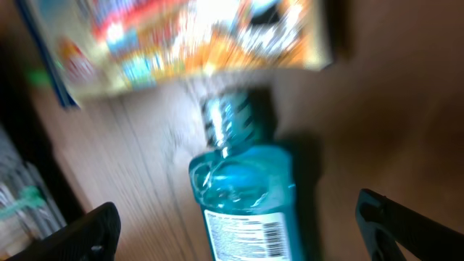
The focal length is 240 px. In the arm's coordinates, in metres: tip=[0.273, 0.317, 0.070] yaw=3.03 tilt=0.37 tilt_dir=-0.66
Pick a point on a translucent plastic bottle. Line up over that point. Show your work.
Translucent plastic bottle: pixel (241, 173)
Spot straight below the gripper: (257, 167)
Gap right in the image ≈ -0.010 m
Gap up in the image ≈ -0.004 m
Image right, in the arm's axes = (cos(yaw), sin(yaw)) = (cos(3.03), sin(3.03)) = (-0.994, 0.111)
Image up, in the arm's axes = (-sin(yaw), cos(yaw)) = (-0.111, -0.994)
Move = gap right × image right + gap up × image up = -0.010 × (-0.994, 0.111) + (-0.004) × (-0.111, -0.994) = (0.010, 0.003) m
Target = tip + move = (0.273, 0.317) + (0.010, 0.003) = (0.283, 0.320) m
Distance to move = √(0.010² + 0.003²) = 0.010 m
Lined up before moving (within 0.02 m)? 0.010 < 0.02, so yes
